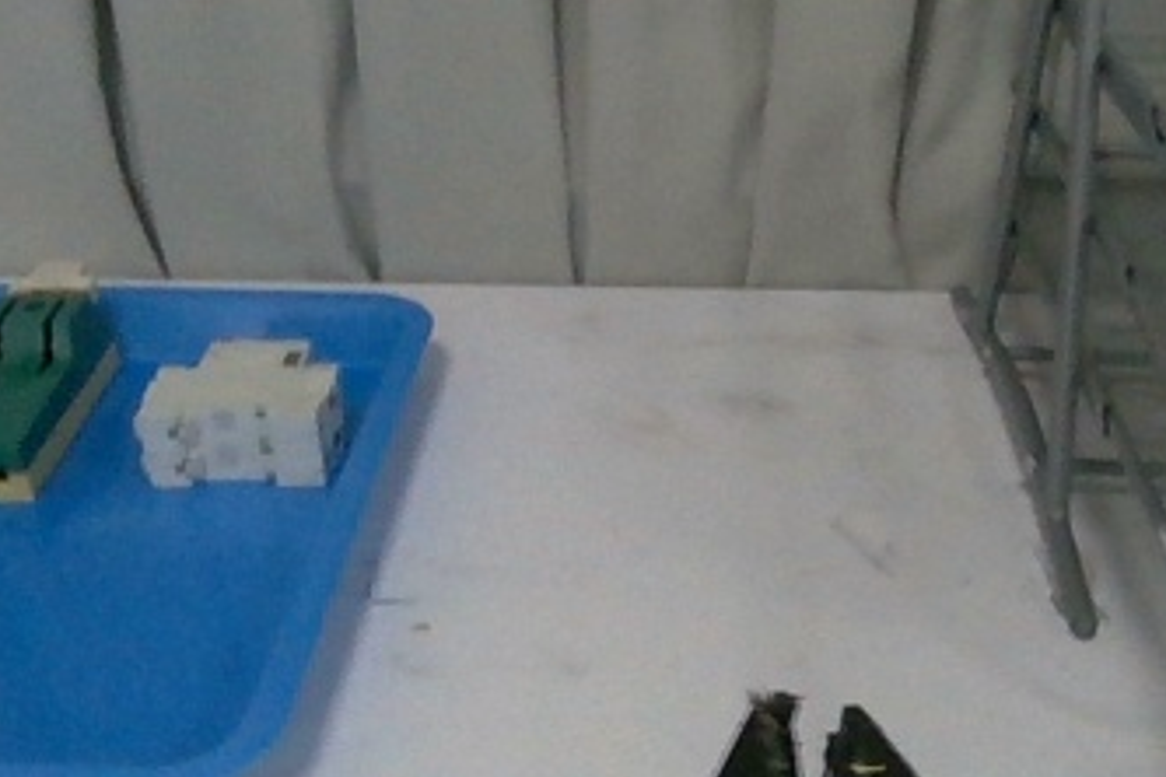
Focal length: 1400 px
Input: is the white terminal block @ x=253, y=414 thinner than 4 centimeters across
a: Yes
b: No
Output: b
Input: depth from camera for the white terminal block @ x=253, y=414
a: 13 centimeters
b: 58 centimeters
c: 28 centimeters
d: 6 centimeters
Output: b
